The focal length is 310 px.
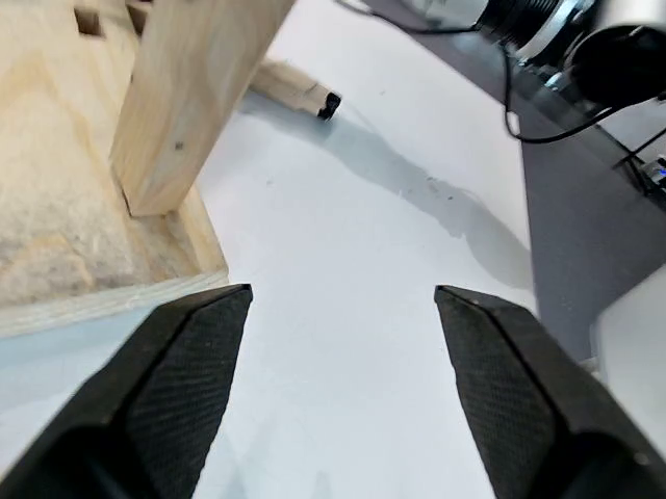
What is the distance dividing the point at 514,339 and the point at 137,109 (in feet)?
0.537

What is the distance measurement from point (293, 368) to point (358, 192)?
0.168 m

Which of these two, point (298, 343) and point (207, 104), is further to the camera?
point (298, 343)

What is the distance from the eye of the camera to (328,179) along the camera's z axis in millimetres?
267

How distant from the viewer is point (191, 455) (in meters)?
0.067

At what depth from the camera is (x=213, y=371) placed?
7.7 centimetres

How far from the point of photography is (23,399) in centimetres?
11.3

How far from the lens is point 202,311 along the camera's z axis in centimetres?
7.1

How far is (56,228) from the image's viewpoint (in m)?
0.138

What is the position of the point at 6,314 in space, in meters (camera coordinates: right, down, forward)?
(-0.129, 0.017, 0.120)

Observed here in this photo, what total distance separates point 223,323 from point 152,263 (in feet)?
0.307

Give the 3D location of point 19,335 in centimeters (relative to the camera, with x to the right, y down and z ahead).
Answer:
(-12.5, 2.5, 12.1)

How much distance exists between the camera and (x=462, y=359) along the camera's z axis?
0.083m

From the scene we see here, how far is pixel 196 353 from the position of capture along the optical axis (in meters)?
0.068

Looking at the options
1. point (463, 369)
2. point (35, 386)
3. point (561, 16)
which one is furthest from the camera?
point (561, 16)

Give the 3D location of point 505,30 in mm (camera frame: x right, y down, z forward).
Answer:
(128, -187, 243)

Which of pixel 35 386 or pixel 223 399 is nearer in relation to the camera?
pixel 223 399

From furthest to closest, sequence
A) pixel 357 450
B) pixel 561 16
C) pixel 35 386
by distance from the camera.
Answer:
pixel 561 16 > pixel 357 450 > pixel 35 386

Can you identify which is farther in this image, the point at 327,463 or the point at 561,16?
the point at 561,16

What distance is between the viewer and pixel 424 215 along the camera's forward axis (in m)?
0.301

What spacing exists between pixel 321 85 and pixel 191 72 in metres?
0.215

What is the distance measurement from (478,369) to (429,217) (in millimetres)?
247

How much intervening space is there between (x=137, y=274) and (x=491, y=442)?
153mm
